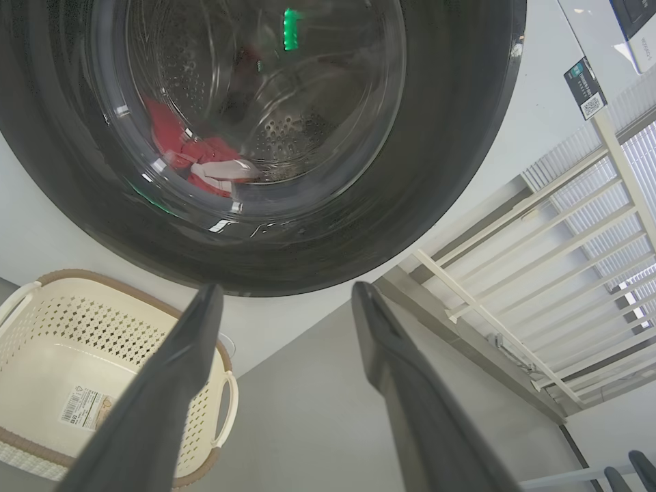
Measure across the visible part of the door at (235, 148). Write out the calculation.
Physical size ≈ 48.7 cm
Edges: (11, 148), (488, 148)
Size in the image = 488 - 11 = 477 px
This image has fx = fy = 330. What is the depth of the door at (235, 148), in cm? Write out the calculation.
Distance = focal length * physical size / size in the image = 330 * 48.7 / 477 = 33.7 cm
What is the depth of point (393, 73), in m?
0.324
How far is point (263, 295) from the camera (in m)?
0.453
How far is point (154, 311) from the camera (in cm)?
52.0
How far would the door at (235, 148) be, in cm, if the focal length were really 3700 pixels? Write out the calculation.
Distance = focal length * physical size / size in the image = 3700 * 48.7 / 477 = 377.8 cm
